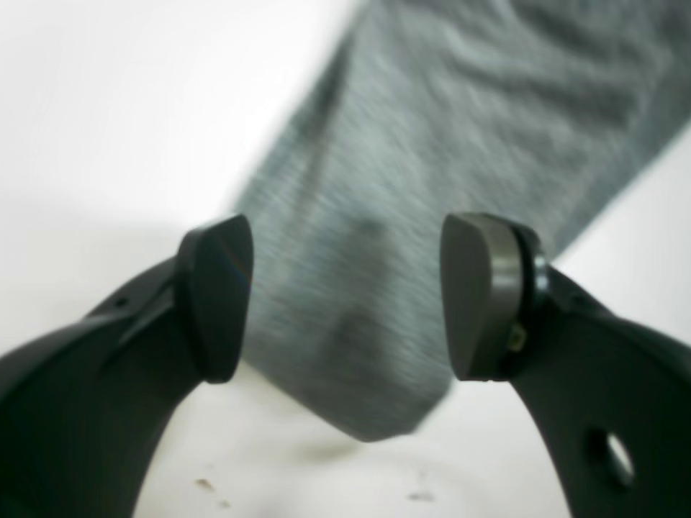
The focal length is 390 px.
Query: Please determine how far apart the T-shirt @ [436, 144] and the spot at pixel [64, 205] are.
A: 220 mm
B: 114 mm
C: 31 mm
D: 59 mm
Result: A: 220 mm
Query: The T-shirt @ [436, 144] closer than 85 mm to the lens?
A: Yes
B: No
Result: B: No
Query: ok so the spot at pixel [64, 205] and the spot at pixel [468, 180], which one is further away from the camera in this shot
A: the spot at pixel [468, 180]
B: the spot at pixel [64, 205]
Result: B: the spot at pixel [64, 205]
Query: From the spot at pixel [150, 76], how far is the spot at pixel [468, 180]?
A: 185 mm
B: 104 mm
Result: A: 185 mm
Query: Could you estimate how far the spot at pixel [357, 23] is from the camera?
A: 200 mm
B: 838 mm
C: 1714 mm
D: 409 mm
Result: A: 200 mm
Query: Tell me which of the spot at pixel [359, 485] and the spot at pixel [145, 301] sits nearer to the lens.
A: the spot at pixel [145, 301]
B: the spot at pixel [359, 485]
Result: A: the spot at pixel [145, 301]
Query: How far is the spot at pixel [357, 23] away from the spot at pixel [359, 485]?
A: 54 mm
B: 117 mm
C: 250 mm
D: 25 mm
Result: C: 250 mm
